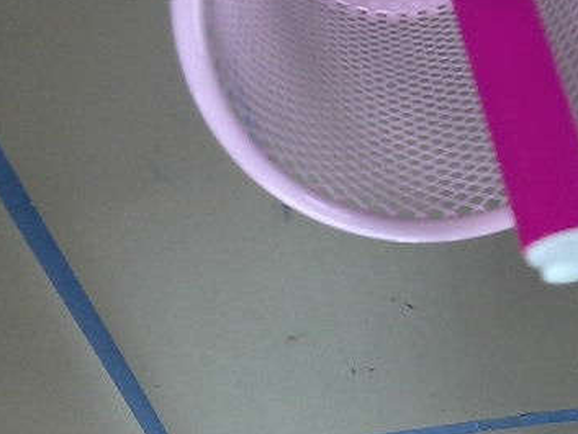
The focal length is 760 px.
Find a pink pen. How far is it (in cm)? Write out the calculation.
Pixel: (552, 190)
Edge pixels: (485, 116), (564, 92)
Apparent size = √((564 - 485)² + (116 - 92)²) = 83 px
Physical size ≈ 1.3 cm
Distance from the camera = focal length · physical size / apparent size = 760 · 1.3 / 83 = 11.9 cm
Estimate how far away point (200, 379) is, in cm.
34.1
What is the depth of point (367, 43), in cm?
19.8
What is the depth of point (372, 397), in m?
0.361
